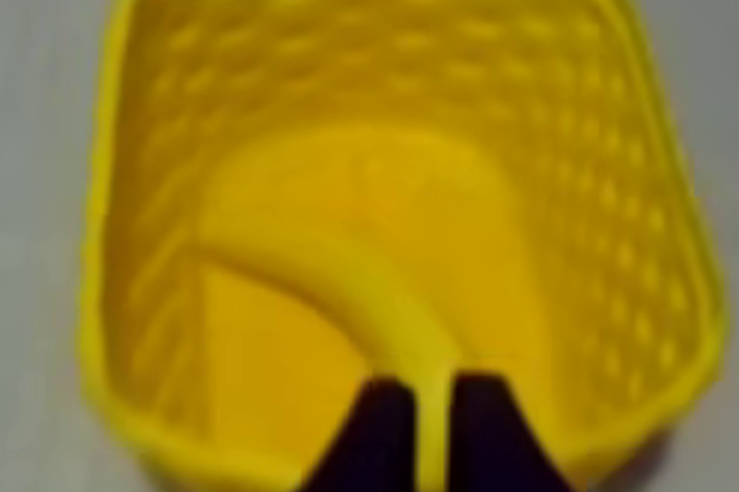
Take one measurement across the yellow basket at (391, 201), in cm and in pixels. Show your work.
Real size ≈ 18.0 cm
Edges: (84, 241), (707, 241)
Apparent size = 707 − 84 = 623 px
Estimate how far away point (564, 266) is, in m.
0.43
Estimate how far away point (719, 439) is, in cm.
41.2
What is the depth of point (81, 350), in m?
0.28
